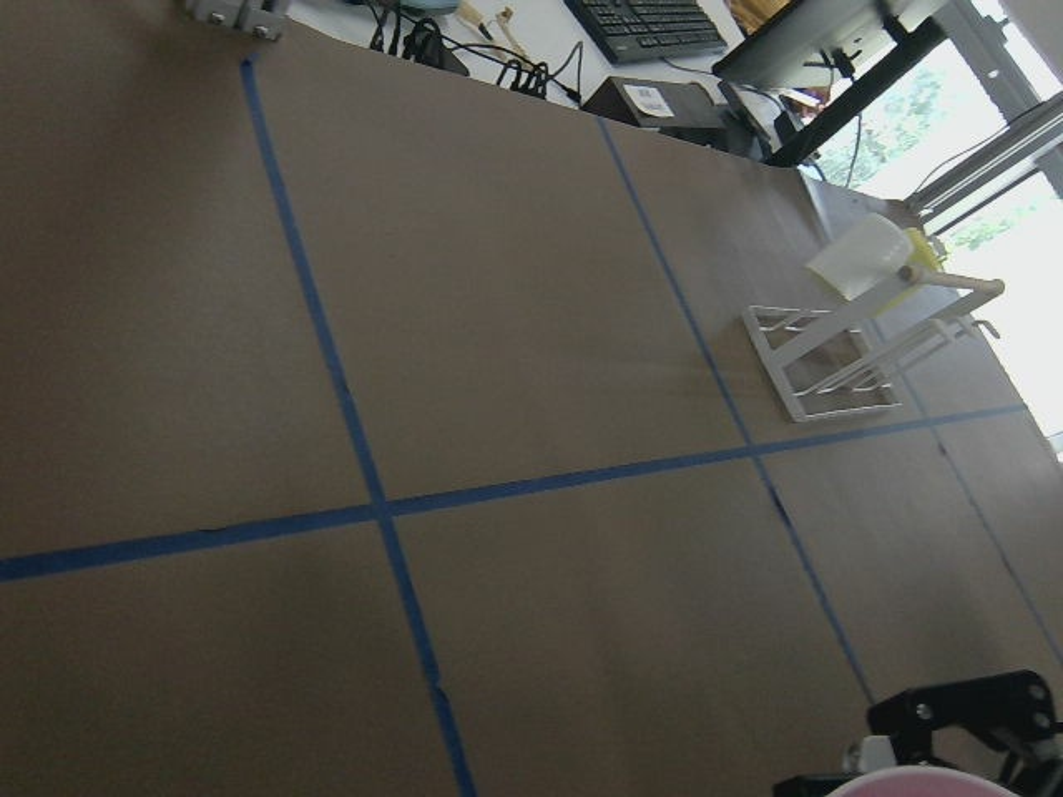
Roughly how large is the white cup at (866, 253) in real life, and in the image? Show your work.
Physical size: about 8.3 cm
Edges: (830, 283), (899, 228)
Apparent size = sqrt((899 - 830)^2 + (283 - 228)^2) = 88 px
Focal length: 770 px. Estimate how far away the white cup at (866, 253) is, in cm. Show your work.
Distance from the camera = focal length * physical size / apparent size = 770 * 8.3 / 88 = 72.6 cm
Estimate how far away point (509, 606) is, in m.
0.48
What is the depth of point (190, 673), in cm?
35.6
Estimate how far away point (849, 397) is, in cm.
88.2
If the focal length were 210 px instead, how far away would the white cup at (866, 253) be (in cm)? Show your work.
Distance from the camera = focal length * physical size / apparent size = 210 * 8.3 / 88 = 19.8 cm
